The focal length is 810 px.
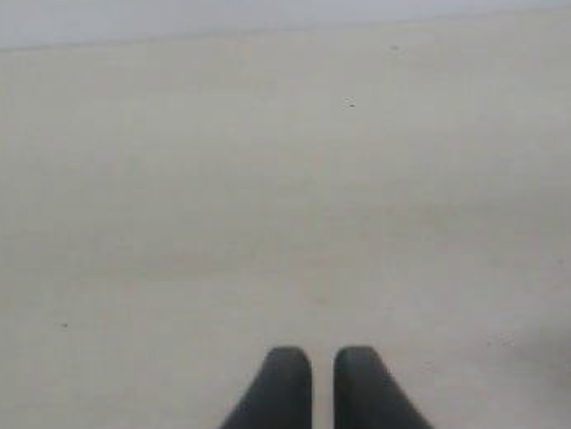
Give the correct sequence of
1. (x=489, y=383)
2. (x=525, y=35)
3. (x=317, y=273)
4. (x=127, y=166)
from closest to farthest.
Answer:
(x=489, y=383), (x=317, y=273), (x=127, y=166), (x=525, y=35)

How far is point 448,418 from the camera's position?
0.32 metres

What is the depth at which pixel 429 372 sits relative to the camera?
343 millimetres

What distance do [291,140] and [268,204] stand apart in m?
0.07

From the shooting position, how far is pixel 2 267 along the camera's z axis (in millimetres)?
431

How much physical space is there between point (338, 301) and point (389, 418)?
0.29 meters

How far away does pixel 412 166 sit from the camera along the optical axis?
47.9cm

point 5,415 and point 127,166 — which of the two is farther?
point 127,166

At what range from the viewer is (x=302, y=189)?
46.9cm

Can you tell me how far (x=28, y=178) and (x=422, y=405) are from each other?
0.957ft

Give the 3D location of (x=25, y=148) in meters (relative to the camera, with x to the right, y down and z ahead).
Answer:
(-0.168, -0.042, 0.534)

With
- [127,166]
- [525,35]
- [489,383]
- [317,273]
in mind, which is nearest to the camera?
[489,383]

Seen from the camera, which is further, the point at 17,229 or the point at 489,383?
the point at 17,229

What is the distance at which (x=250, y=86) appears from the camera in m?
0.59

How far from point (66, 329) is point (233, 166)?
0.507ft

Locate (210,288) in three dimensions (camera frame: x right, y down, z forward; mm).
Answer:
(-37, 37, 403)

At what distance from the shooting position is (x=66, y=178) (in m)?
0.50

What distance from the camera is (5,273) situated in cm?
42.6

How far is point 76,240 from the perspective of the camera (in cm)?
44.5

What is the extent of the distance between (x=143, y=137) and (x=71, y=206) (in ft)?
0.27

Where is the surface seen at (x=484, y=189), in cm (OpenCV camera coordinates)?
(11.3, -1.4, 45.4)

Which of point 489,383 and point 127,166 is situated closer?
point 489,383

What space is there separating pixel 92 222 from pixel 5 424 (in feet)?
0.47
